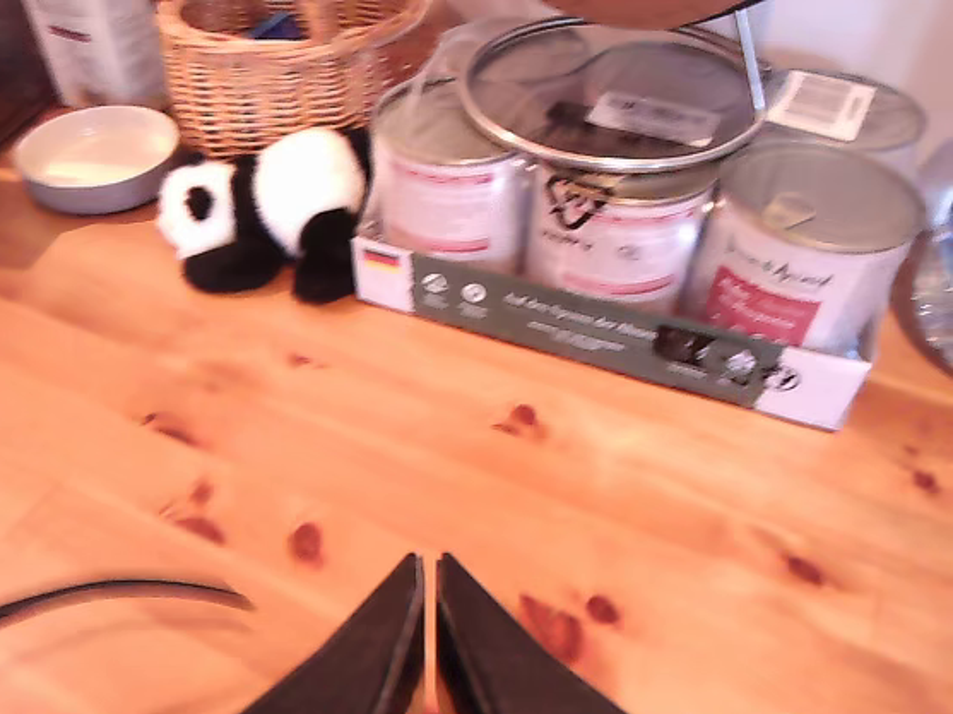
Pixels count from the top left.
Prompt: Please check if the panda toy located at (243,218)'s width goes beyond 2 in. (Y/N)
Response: Y

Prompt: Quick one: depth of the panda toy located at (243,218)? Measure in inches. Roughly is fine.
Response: 21 in

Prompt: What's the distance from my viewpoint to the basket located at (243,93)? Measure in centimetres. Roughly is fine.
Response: 55 cm

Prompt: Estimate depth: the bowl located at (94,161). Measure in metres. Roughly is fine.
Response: 0.62 m

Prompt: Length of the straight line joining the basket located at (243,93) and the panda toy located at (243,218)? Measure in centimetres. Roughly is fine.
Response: 10 cm

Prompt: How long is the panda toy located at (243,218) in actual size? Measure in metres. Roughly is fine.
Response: 0.14 m

